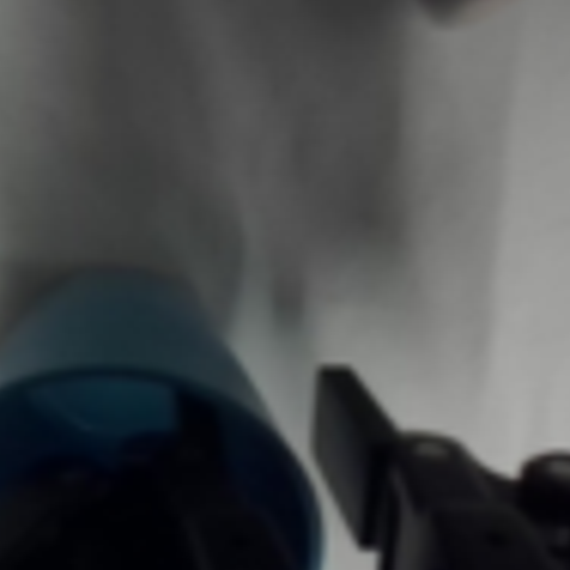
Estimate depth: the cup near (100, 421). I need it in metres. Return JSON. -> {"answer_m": 0.196}
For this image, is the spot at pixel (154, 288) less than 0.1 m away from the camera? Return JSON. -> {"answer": false}
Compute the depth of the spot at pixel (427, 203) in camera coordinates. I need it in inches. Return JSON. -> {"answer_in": 7.9}
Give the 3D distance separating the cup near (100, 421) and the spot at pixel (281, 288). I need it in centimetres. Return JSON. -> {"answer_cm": 6.2}
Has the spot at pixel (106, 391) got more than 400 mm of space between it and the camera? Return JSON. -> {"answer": false}
